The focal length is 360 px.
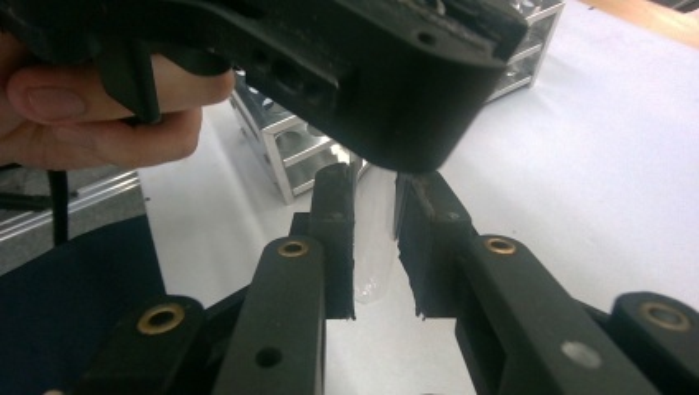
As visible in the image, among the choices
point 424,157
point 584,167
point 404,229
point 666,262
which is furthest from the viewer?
point 584,167

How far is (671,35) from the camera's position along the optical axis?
1.252ft

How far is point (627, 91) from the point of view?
1.003 ft

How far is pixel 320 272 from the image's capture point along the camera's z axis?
0.214 feet

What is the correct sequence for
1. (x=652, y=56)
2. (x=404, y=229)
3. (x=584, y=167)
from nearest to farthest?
(x=404, y=229) → (x=584, y=167) → (x=652, y=56)

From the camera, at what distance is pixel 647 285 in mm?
203

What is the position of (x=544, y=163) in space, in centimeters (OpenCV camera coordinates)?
(14.5, -2.5, 26.3)

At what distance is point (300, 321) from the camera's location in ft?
0.179

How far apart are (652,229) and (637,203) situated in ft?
0.069

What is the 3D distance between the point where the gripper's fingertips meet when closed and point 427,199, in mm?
32

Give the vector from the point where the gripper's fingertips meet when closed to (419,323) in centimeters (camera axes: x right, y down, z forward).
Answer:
(3.1, 6.4, 8.8)

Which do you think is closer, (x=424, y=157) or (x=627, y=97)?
(x=424, y=157)

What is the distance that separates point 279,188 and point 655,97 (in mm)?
318

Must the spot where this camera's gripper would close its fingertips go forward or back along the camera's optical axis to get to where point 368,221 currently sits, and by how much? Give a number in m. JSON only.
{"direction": "back", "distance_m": 0.020}

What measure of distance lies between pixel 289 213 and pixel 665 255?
23.7cm

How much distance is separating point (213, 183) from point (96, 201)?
1.143 m

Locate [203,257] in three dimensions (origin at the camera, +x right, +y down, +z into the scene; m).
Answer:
(-0.097, 0.040, 0.238)

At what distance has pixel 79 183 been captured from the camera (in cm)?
119.9

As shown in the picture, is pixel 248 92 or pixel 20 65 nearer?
pixel 20 65

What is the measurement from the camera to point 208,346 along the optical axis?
61 mm

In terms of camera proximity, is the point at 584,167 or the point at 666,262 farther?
the point at 584,167

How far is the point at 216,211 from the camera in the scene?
0.857ft

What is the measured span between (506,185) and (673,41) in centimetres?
26.1

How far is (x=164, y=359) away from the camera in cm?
5.1

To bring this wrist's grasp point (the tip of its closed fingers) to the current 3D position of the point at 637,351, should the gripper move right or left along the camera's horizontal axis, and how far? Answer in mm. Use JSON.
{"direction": "right", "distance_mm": 36}

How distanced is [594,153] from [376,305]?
0.200 metres

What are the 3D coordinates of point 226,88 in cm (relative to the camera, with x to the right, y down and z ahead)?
(-4.3, -3.8, 12.5)
